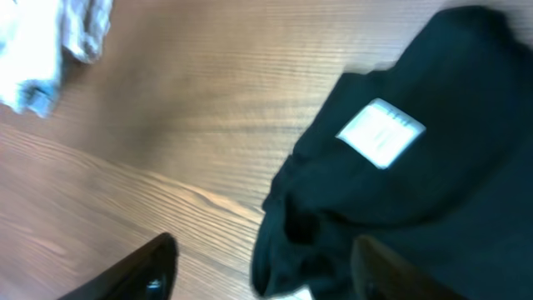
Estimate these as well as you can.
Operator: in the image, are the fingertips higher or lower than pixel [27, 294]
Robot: higher
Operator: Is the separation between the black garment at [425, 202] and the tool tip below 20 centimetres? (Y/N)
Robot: Y
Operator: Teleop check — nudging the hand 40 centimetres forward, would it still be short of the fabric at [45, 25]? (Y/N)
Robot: N
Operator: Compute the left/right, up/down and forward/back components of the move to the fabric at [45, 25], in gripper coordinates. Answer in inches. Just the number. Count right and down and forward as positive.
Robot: -10.6, -2.9, 11.2
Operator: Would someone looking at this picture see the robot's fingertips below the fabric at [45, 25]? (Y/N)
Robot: Y
